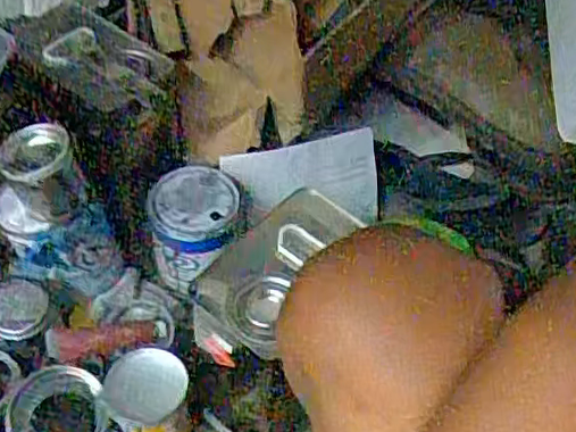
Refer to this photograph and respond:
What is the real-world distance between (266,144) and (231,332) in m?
0.340

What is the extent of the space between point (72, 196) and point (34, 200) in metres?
0.039

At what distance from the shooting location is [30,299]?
0.729 metres

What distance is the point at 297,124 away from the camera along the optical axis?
872mm

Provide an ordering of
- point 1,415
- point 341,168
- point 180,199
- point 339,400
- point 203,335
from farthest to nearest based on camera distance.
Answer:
point 341,168 → point 180,199 → point 1,415 → point 203,335 → point 339,400

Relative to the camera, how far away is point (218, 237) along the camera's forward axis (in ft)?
2.552

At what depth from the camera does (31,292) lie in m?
0.733

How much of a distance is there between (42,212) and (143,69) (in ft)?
0.612

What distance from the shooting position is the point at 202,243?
78.3cm

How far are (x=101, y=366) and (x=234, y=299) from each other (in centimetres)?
20.3

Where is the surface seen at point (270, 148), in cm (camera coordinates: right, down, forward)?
(-2.1, -8.4, 88.3)

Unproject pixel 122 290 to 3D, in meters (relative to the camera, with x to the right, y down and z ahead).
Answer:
(-0.193, 0.087, 0.842)

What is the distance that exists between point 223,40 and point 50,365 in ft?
1.315

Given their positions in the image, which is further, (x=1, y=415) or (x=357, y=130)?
(x=357, y=130)

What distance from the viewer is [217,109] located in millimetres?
840

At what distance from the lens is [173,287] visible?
0.863 m

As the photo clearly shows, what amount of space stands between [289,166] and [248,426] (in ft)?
1.033

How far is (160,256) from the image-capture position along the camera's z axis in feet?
2.725

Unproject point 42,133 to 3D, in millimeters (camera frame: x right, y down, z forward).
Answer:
(-251, -84, 741)

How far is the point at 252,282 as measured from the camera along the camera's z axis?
625 mm

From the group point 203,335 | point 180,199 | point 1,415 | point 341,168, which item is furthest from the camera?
point 341,168
